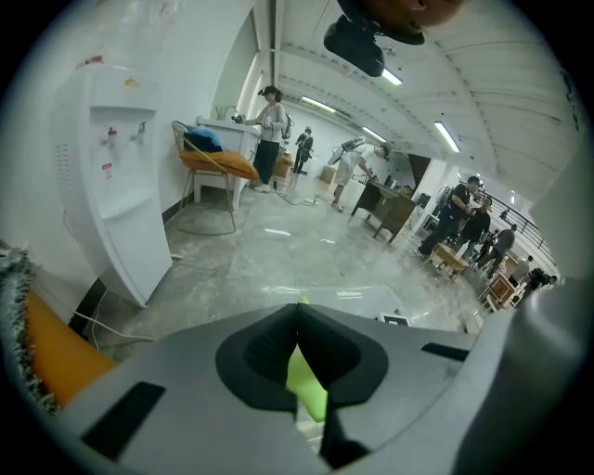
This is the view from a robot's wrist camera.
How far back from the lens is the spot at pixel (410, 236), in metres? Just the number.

3.24

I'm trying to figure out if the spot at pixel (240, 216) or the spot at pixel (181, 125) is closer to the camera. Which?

spot at pixel (181, 125)

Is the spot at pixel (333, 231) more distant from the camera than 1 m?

yes

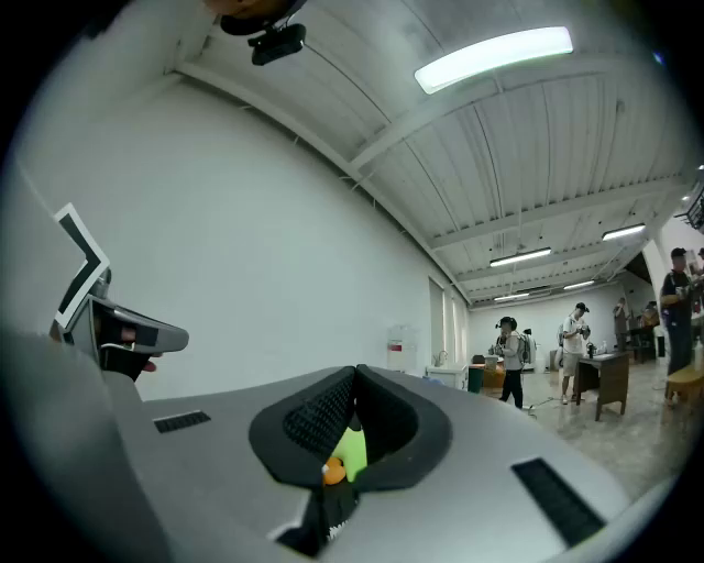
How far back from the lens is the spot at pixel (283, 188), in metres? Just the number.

1.05

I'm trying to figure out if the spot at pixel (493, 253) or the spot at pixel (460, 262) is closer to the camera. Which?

spot at pixel (493, 253)

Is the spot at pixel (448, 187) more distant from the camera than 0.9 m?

yes

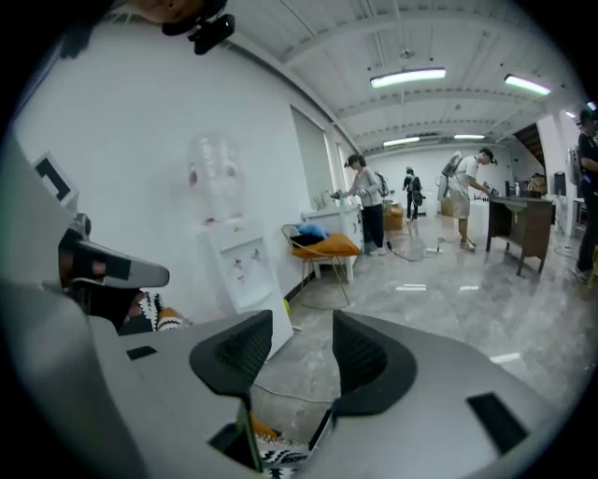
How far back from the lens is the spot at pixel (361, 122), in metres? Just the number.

2.98

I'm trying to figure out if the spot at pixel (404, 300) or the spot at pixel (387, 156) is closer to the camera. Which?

spot at pixel (404, 300)

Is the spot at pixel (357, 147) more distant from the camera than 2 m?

yes

